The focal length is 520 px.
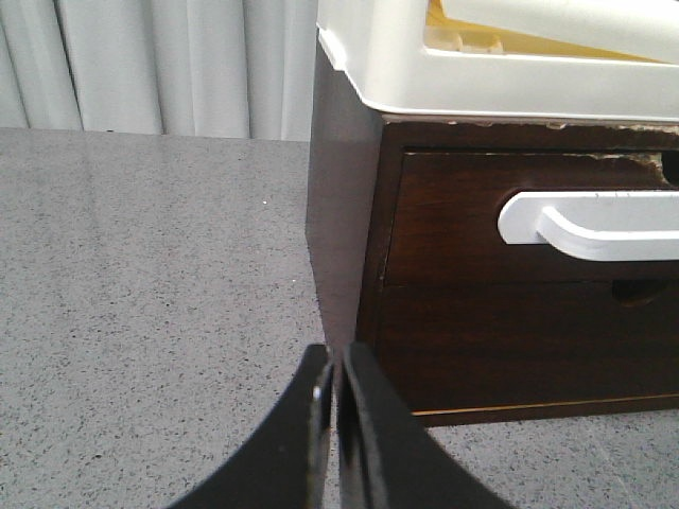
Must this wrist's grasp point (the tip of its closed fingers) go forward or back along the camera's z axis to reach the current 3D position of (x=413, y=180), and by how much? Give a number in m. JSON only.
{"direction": "forward", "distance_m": 0.136}

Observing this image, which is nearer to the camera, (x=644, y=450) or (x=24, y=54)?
(x=644, y=450)

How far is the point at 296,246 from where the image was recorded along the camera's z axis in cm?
52.7

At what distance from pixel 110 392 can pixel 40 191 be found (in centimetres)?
31.9

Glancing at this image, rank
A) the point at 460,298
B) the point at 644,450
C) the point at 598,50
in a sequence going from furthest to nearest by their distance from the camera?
the point at 644,450
the point at 460,298
the point at 598,50

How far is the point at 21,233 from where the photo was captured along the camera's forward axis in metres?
0.504

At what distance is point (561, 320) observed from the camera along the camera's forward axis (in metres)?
0.316

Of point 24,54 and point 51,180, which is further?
point 24,54

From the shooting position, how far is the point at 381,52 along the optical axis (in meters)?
0.233

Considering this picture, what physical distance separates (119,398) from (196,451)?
2.75 inches

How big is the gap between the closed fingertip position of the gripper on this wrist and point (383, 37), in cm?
16.6

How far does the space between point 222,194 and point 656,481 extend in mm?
478

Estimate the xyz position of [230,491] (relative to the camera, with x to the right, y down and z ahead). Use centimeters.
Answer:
(-1.3, 3.1, 6.3)

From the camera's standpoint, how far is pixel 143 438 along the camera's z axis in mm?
327

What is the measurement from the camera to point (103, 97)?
27.62 inches

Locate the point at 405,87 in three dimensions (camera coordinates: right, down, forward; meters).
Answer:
(0.030, -0.066, 0.237)

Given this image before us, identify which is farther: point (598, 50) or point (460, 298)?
point (460, 298)

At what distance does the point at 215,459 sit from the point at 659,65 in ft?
1.053

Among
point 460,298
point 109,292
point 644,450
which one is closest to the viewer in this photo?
point 460,298

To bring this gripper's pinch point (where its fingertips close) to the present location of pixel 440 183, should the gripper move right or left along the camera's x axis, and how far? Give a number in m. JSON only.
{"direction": "right", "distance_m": 0.050}

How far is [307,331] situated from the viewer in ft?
1.383

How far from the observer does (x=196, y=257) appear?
1.628 feet

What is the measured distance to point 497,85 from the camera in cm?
24.3

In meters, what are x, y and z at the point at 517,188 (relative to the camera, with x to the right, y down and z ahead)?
(0.089, -0.023, 0.264)

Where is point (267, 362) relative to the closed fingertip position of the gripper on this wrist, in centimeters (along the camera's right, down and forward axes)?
(-5.3, 6.3, 27.3)

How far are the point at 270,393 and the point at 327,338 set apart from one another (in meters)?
0.063

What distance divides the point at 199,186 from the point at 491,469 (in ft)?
1.443
